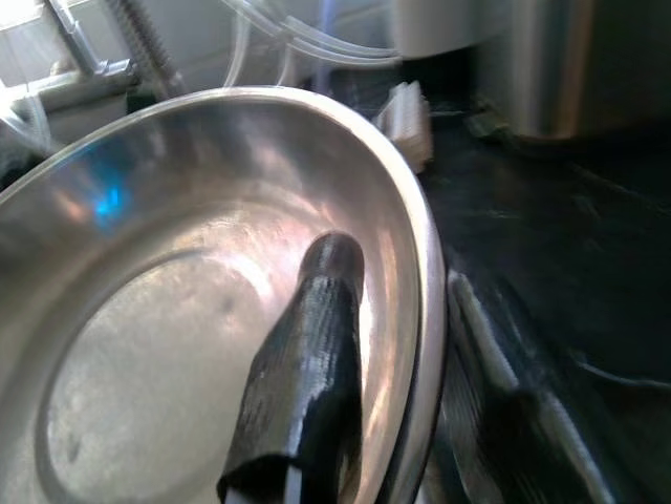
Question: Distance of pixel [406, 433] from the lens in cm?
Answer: 6.6cm

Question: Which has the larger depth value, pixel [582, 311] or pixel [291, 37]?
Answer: pixel [291, 37]

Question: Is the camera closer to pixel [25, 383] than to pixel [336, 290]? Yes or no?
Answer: no

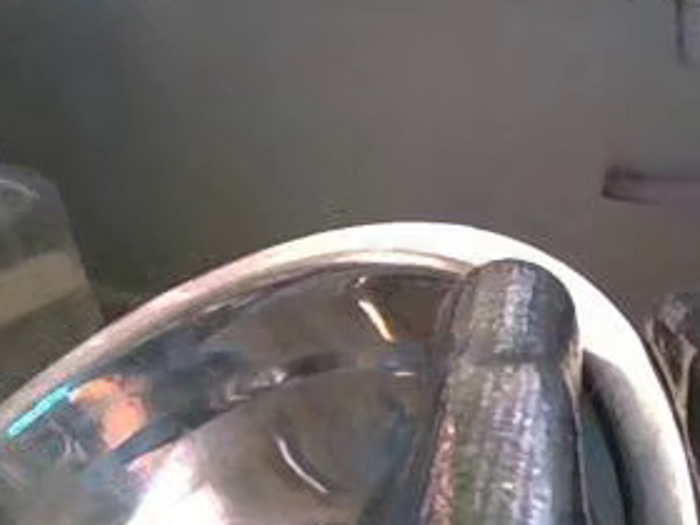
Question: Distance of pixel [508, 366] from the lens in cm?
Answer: 7.3cm

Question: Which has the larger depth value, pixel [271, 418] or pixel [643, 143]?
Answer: pixel [643, 143]

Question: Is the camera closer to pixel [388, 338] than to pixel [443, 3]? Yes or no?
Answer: yes

